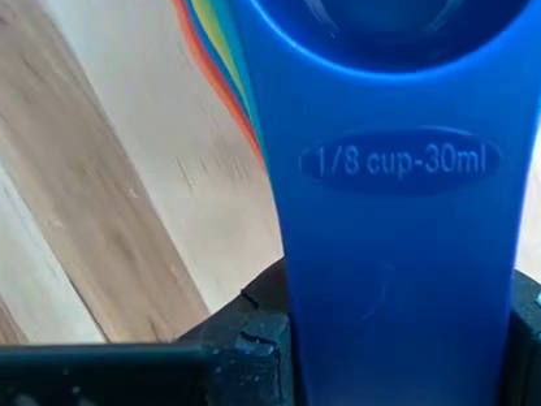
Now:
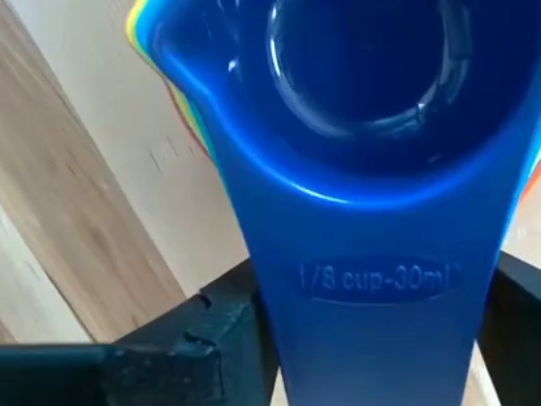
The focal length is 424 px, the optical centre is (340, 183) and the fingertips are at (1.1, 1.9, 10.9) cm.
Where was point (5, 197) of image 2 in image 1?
[33, 201]
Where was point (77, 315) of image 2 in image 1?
[95, 319]
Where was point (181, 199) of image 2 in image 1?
[205, 208]
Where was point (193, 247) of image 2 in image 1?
[213, 252]
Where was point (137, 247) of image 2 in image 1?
[159, 253]
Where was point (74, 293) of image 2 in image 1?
[94, 297]
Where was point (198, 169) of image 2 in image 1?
[222, 180]
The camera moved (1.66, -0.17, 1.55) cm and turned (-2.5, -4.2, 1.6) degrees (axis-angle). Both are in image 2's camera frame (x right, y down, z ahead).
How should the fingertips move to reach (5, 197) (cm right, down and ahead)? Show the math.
In image 1: (33, 201)
Lens distortion: small
Without the rotation = (33, 201) rotated by (2.5, 4.2, -1.6) degrees = (79, 190)
Shift in x = 79 − 5 = 74 px
Pixels from centre = 79 − 340 = -261 px
Depth = (focal length × move right − pixels from centre × move ahead) ÷ shift = (424 × 1.66 − (-261) × 1.55) ÷ 74 = (703.84 − (-404.55)) ÷ 74 = 1108.39 ÷ 74 = 15.0 cm
Right of the camera = (x − centre x) × depth ÷ focal length = (5 − 340) × 15.0 ÷ 424 = -11.9 cm
Down from the camera = (y − centre y) × depth ÷ focal length = (197 − 183) × 15.0 ÷ 424 = 0.5 cm
From the fingertips = (right, down, depth) − fingertips = (-11.9, 0.5, 15.0) − (1.1, 1.9, 10.9) = (-13.0, -1.4, 4.1) cm
Between the fingers? no
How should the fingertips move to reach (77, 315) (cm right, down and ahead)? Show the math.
In image 1: (95, 319)
Lens distortion: small
Without the rotation = (95, 319) rotated by (2.5, 4.2, -1.6) degrees = (141, 300)
Shift in x = 141 − 77 = 64 px
Pixels from centre = 141 − 340 = -199 px
Depth = (focal length × move right − pixels from centre × move ahead) ÷ shift = (424 × 1.66 − (-199) × 1.55) ÷ 64 = (703.84 − (-308.45)) ÷ 64 = 1012.29 ÷ 64 = 15.8 cm
Right of the camera = (x − centre x) × depth ÷ focal length = (77 − 340) × 15.8 ÷ 424 = -9.8 cm
Down from the camera = (y − centre y) × depth ÷ focal length = (315 − 183) × 15.8 ÷ 424 = 4.9 cm
From the fingertips = (right, down, depth) − fingertips = (-9.8, 4.9, 15.8) − (1.1, 1.9, 10.9) = (-10.9, 3.0, 4.9) cm
Between the fingers? no
